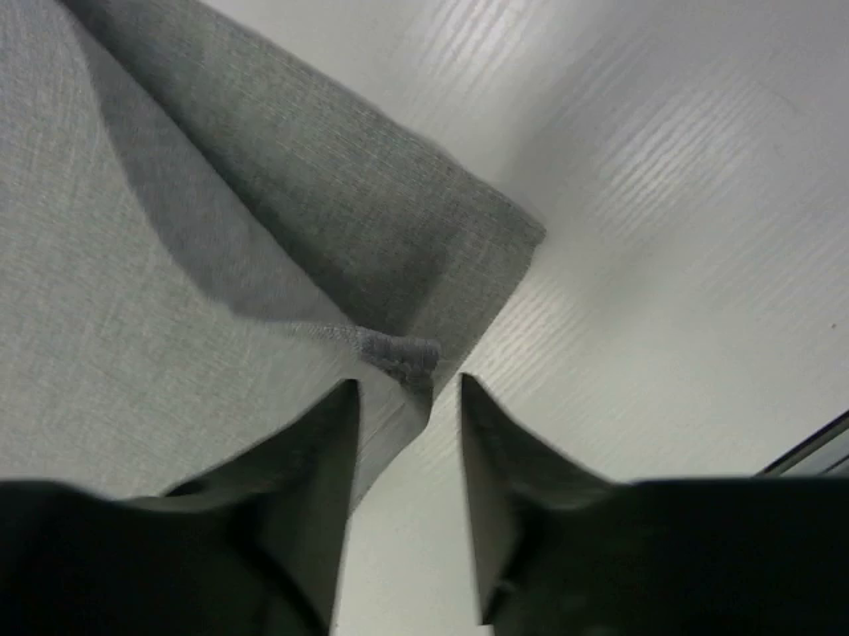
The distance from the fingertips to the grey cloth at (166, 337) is 0.137 m.
